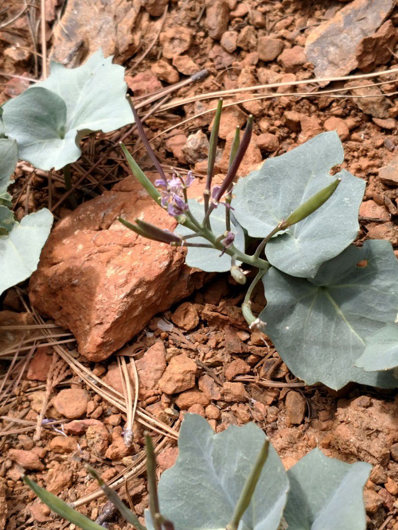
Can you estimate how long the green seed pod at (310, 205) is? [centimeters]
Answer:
3.2 centimetres
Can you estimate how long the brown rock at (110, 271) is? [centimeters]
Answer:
12.1 centimetres
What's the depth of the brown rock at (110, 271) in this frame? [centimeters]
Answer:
40.0 centimetres
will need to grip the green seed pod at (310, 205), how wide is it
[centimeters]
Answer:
0.5 centimetres
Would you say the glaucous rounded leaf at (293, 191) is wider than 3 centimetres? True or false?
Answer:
true
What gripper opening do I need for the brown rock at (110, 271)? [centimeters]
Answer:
7.4 centimetres
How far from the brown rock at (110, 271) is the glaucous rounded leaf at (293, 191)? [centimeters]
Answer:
10.6 centimetres
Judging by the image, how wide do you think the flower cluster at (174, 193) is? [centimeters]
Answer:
1.7 centimetres
